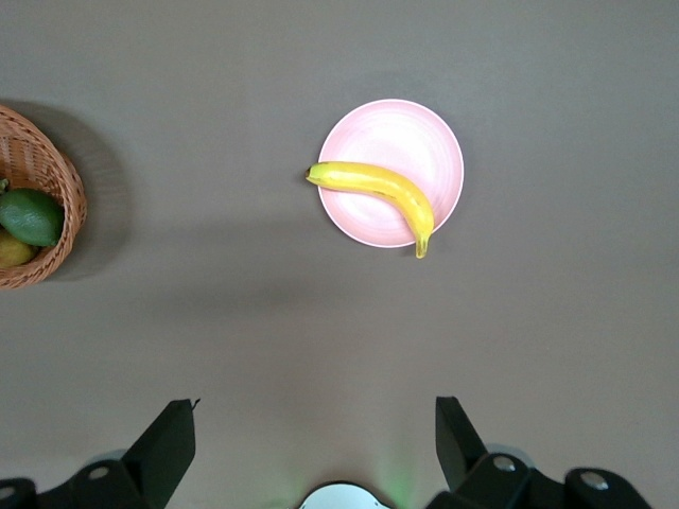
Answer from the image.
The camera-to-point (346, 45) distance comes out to 0.539 m.
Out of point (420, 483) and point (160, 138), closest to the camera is point (160, 138).
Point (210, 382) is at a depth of 0.655 m.
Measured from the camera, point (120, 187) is 0.583 m away.
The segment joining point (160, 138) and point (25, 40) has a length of 0.206 m.
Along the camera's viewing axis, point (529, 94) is 0.552 m out.
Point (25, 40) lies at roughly 0.538 m from the camera.
